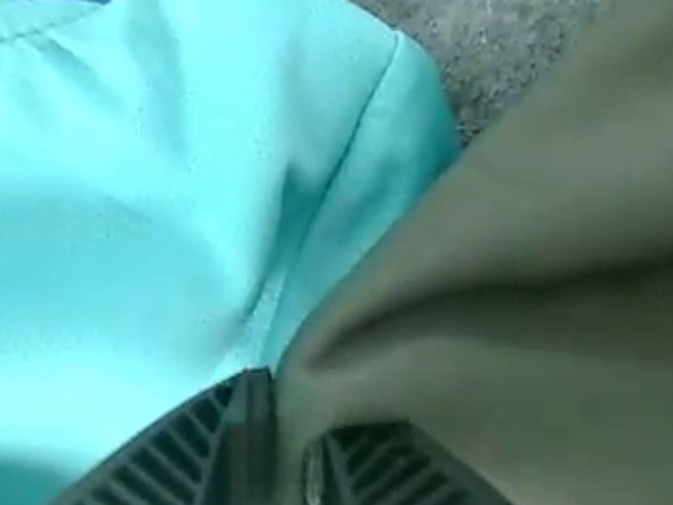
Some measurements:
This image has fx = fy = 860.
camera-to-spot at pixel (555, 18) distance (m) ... 0.187
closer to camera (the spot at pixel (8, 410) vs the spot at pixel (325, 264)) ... spot at pixel (8, 410)
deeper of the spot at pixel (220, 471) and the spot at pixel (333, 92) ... spot at pixel (333, 92)
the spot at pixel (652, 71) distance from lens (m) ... 0.154
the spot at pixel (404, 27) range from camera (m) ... 0.189
